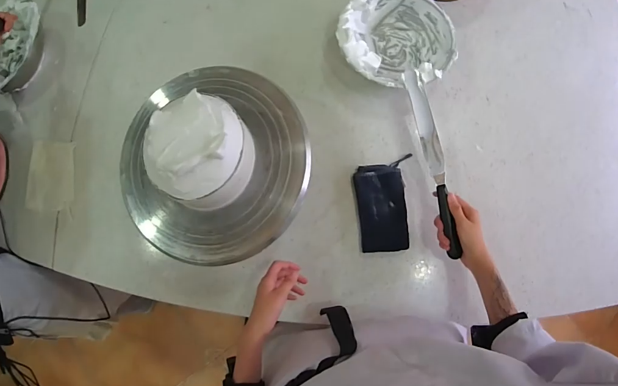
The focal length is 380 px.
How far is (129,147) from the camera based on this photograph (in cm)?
54.7

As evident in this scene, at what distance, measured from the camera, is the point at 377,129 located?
66.3 cm

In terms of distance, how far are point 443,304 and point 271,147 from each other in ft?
1.299

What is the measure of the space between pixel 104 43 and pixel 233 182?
58.7cm

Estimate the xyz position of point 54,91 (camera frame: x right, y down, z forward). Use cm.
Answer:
(-65.5, -22.1, 76.3)

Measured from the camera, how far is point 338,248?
0.640 meters

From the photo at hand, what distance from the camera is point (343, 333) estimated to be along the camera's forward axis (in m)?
0.475

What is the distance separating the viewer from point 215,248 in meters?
0.518

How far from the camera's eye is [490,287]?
1.643 feet

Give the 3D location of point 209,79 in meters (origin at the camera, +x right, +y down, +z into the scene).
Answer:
(-0.162, -0.174, 0.559)

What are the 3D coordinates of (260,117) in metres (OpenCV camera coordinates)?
(-0.071, -0.108, 0.536)

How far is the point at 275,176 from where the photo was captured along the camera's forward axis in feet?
1.719

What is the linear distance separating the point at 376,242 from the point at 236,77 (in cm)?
34.8

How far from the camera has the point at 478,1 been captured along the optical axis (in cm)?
71.2

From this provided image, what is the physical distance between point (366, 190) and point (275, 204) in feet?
0.601

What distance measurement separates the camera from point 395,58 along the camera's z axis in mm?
694
